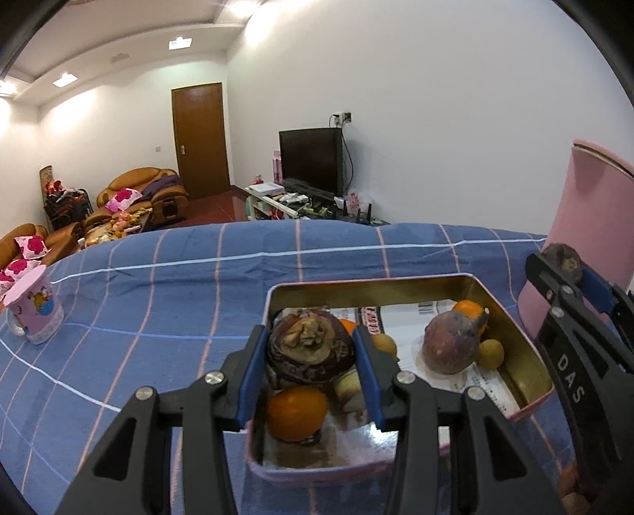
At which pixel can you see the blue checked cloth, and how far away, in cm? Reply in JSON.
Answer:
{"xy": [178, 285], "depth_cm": 24.5}

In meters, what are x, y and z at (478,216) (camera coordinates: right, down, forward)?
(0.744, -0.239, 0.868)

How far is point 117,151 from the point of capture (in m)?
2.626

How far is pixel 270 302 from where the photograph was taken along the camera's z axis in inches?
7.27

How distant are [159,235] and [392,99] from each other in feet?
4.310

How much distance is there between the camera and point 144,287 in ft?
0.804

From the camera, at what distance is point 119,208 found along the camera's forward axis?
2351 millimetres

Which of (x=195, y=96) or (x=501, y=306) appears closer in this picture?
(x=501, y=306)

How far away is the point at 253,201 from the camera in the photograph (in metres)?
2.239

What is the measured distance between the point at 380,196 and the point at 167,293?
4.396 feet

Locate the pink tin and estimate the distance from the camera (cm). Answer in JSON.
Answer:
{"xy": [373, 281], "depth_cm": 20.8}

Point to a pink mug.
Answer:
(33, 309)

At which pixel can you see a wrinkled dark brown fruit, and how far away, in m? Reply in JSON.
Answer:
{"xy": [311, 341], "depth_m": 0.102}

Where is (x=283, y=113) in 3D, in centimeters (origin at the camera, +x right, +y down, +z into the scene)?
(-25.4, -151.3, 197.9)

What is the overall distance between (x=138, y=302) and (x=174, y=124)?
422.2 cm

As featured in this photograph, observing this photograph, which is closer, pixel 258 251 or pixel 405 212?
pixel 258 251

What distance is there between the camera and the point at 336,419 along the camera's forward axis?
0.143 meters

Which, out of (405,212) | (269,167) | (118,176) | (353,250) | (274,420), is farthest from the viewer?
(118,176)

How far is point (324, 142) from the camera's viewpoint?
4.567 feet

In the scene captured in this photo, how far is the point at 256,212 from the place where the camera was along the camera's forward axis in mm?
2262

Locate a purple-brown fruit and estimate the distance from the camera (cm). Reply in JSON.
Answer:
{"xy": [449, 348], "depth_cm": 14.6}

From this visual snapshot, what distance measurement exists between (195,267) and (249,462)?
21.6 centimetres
